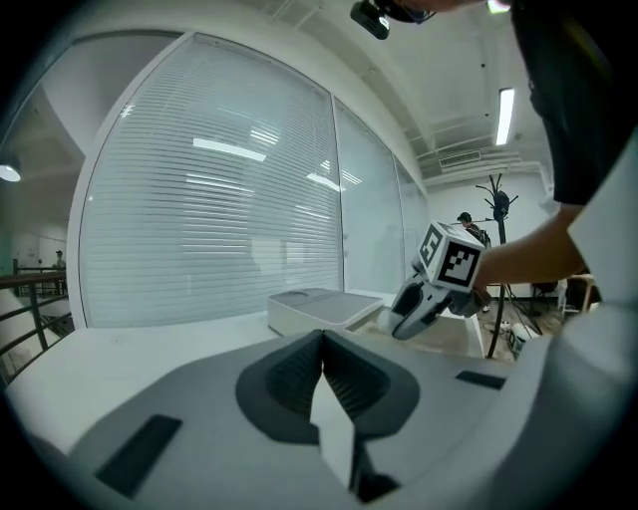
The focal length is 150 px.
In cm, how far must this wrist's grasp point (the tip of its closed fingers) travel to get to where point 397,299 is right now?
22.5

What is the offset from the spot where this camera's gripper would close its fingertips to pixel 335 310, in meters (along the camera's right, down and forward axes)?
(0.027, 0.064, 0.194)

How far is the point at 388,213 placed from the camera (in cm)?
128.7

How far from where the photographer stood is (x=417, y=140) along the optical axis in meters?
2.324

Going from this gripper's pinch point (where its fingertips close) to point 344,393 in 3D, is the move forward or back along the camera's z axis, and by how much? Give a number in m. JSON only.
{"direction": "back", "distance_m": 0.040}

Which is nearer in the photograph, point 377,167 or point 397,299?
point 397,299

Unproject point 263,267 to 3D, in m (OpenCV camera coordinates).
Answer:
(-0.207, 0.048, 0.547)

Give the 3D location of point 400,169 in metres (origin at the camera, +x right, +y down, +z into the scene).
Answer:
(1.099, -1.147, 1.727)

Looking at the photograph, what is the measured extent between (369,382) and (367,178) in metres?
1.276

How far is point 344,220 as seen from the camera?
2.775 ft

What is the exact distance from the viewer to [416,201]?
6.993ft

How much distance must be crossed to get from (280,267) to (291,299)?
0.771 feet

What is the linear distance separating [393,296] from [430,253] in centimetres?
58.7

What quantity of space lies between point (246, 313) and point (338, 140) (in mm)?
1115

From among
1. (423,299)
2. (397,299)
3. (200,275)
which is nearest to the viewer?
(423,299)

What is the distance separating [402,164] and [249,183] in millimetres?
2187

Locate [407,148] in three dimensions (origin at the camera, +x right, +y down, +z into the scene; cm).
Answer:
(162.3, -194.4, 218.8)

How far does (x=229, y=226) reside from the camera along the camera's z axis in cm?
47.0

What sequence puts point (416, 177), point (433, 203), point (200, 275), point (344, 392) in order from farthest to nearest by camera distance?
point (433, 203) > point (416, 177) > point (200, 275) > point (344, 392)

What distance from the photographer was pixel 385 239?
120.7cm

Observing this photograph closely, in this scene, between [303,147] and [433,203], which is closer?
[303,147]

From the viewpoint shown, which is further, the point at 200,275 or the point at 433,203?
the point at 433,203

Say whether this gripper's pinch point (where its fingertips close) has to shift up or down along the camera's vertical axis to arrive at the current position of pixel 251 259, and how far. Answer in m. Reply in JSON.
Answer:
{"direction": "up", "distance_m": 0.036}

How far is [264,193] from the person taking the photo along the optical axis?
55.6 centimetres

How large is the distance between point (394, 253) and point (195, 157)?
1511 millimetres

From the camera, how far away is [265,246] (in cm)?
55.5

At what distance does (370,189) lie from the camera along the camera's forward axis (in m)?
1.100
